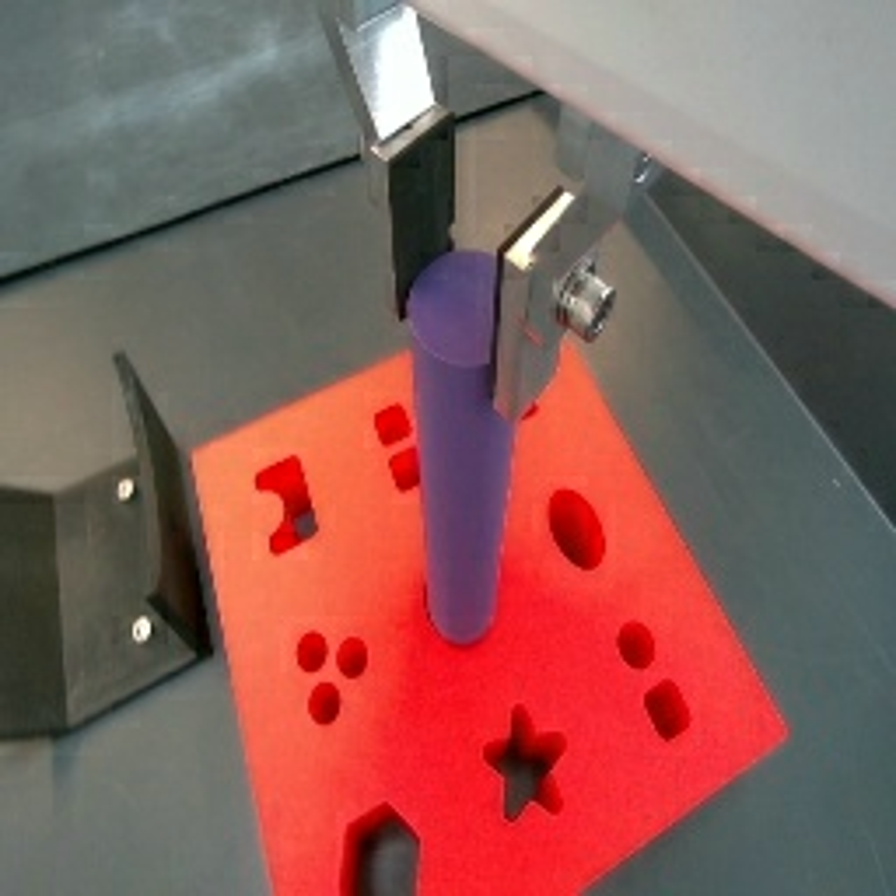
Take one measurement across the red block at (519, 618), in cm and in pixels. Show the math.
Actual size ~ 23.7 cm
Opposite edges: (231, 676), (704, 581)
Size in the image = sqrt((704 - 231)**2 + (676 - 581)**2) = 482 px
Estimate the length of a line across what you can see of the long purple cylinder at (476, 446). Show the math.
Actual size ~ 2.8 cm
Opposite edges: (421, 450), (512, 444)
Size in the image = sqrt((512 - 421)**2 + (450 - 444)**2) = 91 px
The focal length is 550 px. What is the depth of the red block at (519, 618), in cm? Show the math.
Depth = focal length * actual size / size in the image = 550 * 23.7 / 482 = 27.0 cm
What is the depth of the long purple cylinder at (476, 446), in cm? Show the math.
Depth = focal length * actual size / size in the image = 550 * 2.8 / 91 = 16.9 cm
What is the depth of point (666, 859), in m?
0.27
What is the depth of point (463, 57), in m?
0.51
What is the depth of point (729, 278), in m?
0.41
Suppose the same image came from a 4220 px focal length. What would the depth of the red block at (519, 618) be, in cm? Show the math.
Depth = focal length * actual size / size in the image = 4220 * 23.7 / 482 = 207.5 cm
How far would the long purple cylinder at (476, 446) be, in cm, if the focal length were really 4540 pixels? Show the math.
Depth = focal length * actual size / size in the image = 4540 * 2.8 / 91 = 139.7 cm
